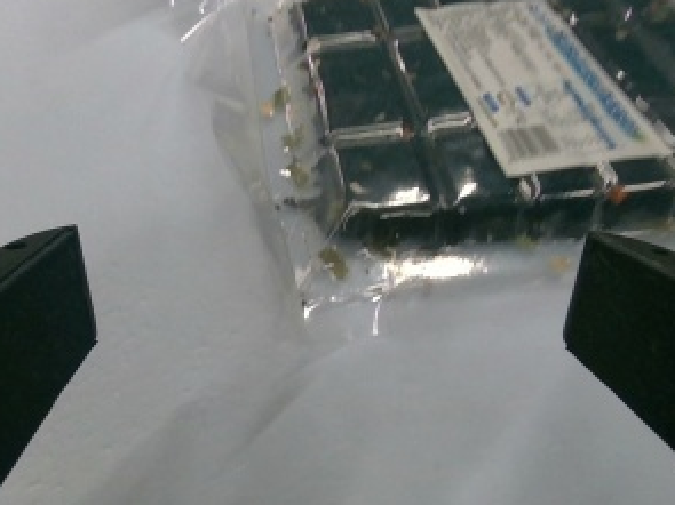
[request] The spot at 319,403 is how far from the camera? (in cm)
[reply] 13.5 cm.
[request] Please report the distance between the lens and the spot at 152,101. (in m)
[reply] 0.197 m.
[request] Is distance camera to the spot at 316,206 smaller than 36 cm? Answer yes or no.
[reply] Yes.
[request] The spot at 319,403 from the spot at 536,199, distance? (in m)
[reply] 0.089 m.
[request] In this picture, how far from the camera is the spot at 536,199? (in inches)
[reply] 6.2 in.
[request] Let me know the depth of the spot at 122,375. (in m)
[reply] 0.134 m.
